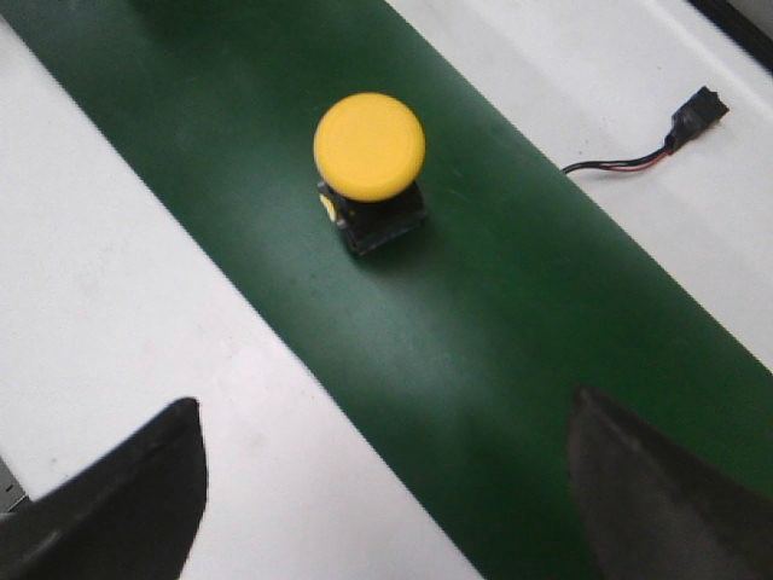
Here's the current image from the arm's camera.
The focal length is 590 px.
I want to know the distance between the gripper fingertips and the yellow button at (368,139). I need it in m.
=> Close to 0.121m.
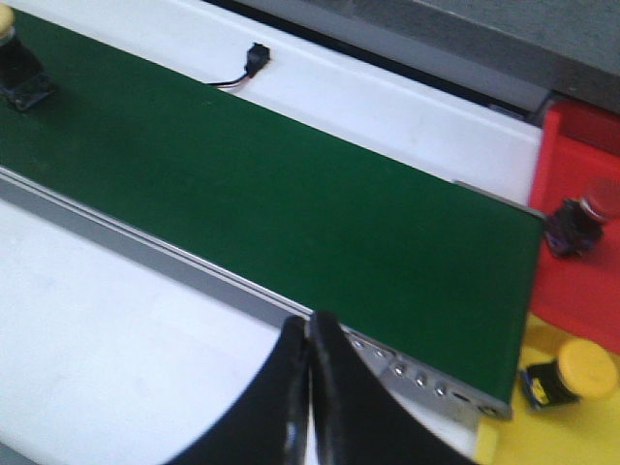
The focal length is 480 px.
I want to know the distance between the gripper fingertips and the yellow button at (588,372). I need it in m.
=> Close to 0.271m.
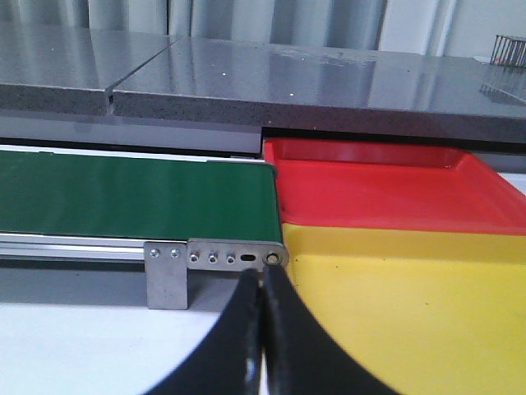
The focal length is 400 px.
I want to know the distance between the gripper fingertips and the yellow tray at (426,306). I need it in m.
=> Close to 0.297m.
